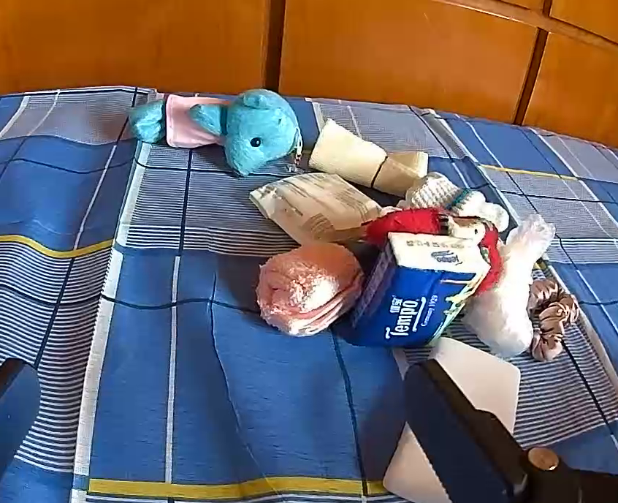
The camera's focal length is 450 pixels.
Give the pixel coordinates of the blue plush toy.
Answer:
(252, 131)
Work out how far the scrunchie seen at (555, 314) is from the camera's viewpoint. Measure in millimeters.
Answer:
270 millimetres
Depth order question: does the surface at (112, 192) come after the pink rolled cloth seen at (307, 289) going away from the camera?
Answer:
yep
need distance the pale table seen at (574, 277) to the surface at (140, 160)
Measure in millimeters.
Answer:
no pale table visible
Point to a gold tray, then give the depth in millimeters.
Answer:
no gold tray visible
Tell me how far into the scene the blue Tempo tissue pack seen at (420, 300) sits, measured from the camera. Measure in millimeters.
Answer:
226 millimetres
